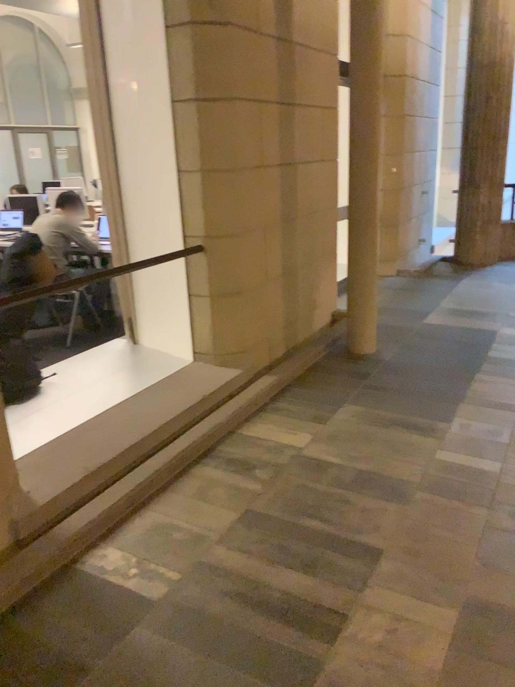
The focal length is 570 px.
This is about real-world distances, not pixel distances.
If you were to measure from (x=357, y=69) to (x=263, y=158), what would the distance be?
86 cm

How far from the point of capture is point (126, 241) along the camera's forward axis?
13.5 ft

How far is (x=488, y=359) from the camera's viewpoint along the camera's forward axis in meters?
3.98

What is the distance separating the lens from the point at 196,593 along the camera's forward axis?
1968 millimetres

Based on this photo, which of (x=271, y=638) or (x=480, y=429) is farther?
(x=480, y=429)

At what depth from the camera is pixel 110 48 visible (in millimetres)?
3670

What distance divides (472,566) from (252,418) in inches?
59.3

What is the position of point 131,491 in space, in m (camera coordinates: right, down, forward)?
(-0.54, 0.67, 2.47)

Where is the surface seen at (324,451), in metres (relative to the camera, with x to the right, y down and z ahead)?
(0.35, 0.58, 2.89)

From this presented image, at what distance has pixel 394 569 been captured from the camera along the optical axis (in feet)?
6.72

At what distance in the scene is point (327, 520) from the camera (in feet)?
7.68

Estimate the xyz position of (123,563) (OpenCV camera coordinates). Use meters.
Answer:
(-0.50, 0.85, 2.12)

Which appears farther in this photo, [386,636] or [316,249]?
[316,249]

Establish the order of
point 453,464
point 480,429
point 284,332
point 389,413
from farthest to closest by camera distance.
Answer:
1. point 284,332
2. point 389,413
3. point 480,429
4. point 453,464

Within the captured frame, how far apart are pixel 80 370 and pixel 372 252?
221 centimetres

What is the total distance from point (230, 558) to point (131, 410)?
4.11 ft

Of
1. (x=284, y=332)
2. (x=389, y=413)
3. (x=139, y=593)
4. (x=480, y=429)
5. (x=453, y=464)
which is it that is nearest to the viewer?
(x=139, y=593)

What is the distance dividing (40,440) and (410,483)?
179cm

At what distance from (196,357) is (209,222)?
92cm

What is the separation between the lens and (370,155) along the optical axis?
3.94 meters

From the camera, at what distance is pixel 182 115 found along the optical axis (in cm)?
337

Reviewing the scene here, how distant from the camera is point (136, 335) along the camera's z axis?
4234 millimetres
